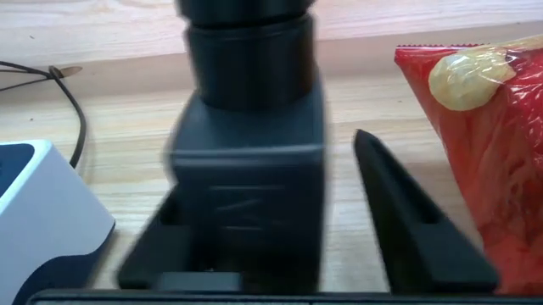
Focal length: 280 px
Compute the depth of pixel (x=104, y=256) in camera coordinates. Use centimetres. 16.4 cm.
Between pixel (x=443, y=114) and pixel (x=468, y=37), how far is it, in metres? 0.289 m.
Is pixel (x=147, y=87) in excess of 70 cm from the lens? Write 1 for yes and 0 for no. 0
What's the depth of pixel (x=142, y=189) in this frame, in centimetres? 20.3 cm.
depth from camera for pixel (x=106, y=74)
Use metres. 0.386 m.
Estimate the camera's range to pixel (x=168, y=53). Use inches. 16.6 in.
